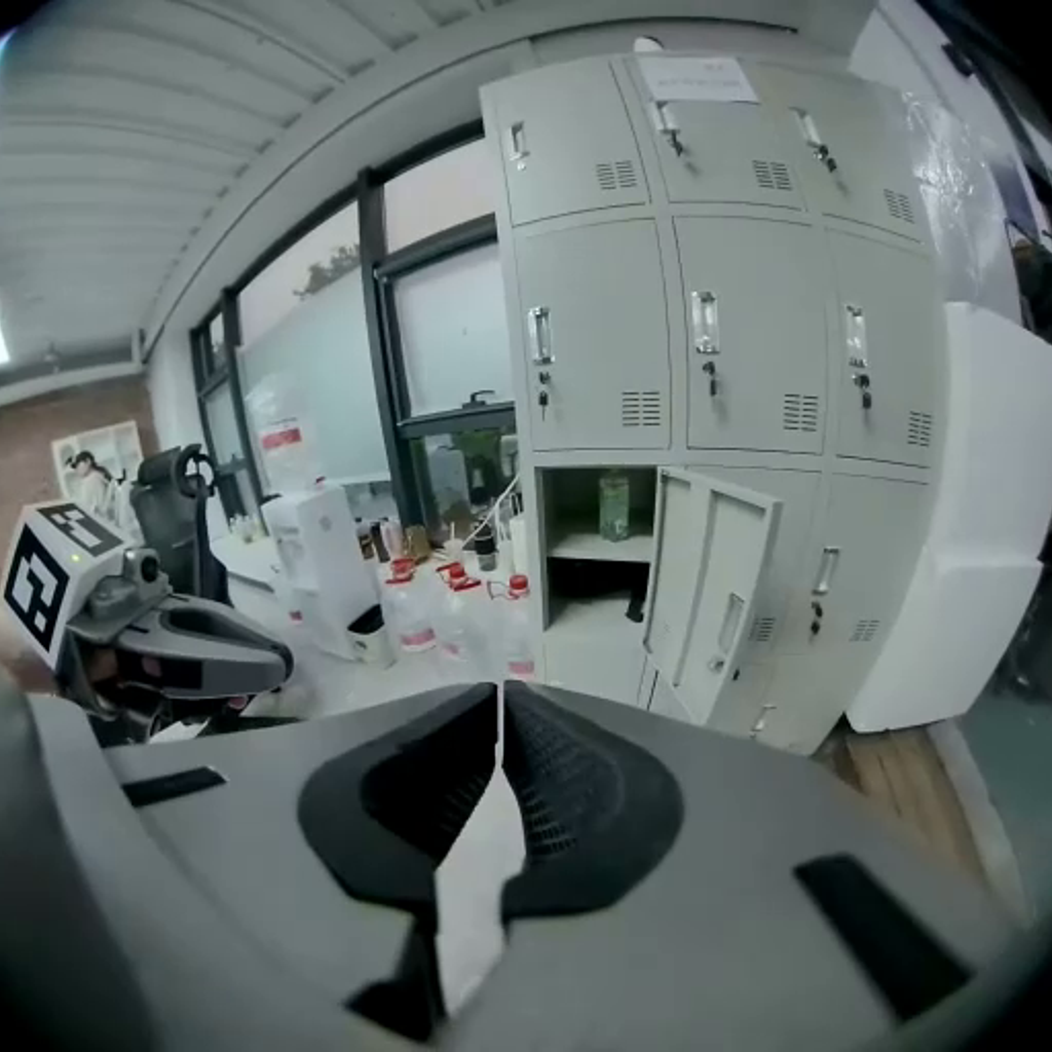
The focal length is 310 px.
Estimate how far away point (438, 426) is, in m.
1.550
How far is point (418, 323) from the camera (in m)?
1.426
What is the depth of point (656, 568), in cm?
62.4
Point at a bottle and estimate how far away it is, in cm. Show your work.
Position in the image: (403, 592)
Opposite edges: (395, 559), (415, 649)
Size in the image = sqrt((415 - 395)^2 + (649 - 559)^2) = 92 px
Real size: about 41.8 cm
Distance from the camera = focal length * real size / size in the image = 310 * 41.8 / 92 = 140.8 cm
